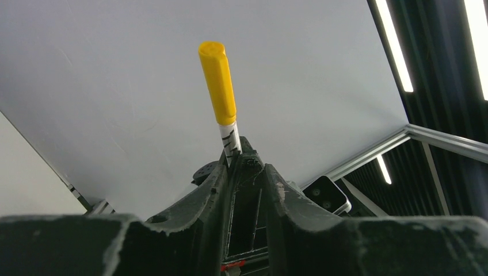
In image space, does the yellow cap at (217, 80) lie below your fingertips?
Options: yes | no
no
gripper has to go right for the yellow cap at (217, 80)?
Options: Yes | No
No
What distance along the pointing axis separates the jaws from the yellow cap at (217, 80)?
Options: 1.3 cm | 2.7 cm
1.3 cm
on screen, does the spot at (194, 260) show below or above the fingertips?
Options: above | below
below
